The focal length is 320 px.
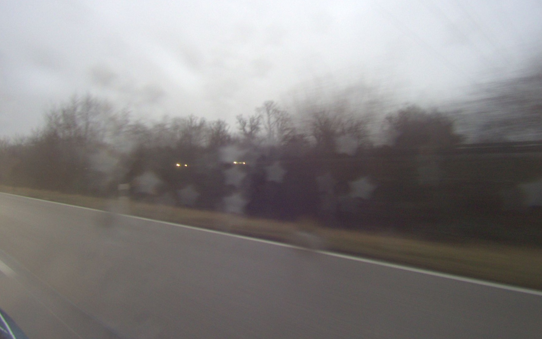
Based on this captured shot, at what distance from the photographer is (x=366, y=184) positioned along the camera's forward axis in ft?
32.9

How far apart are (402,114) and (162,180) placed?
12595mm

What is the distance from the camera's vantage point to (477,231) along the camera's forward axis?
324 inches

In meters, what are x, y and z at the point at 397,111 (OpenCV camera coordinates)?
(4.93, -2.20, 12.57)

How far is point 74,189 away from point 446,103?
25867 mm

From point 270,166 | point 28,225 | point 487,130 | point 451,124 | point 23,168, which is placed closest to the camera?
point 28,225

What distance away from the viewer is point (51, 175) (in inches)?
1064

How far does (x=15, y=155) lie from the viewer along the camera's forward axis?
36.3m

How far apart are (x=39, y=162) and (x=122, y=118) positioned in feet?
31.9

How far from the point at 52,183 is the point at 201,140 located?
17.8m

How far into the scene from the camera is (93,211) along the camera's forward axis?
11.2 meters

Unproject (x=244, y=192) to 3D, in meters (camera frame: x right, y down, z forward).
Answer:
(-1.15, 0.95, 13.46)

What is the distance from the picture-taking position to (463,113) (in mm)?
10127

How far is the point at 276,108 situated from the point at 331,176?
501 cm

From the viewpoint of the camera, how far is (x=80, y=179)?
934 inches

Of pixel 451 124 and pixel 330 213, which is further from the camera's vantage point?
pixel 330 213

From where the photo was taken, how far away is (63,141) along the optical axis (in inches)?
1093

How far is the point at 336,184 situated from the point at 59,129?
29.3 meters

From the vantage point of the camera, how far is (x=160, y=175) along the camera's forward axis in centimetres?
1723

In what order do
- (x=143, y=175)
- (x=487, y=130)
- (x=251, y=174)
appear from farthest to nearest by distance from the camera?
(x=143, y=175) → (x=251, y=174) → (x=487, y=130)

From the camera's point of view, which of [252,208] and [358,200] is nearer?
[358,200]

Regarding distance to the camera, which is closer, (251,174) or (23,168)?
(251,174)

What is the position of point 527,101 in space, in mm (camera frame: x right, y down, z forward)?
(7421, -1900, 9533)
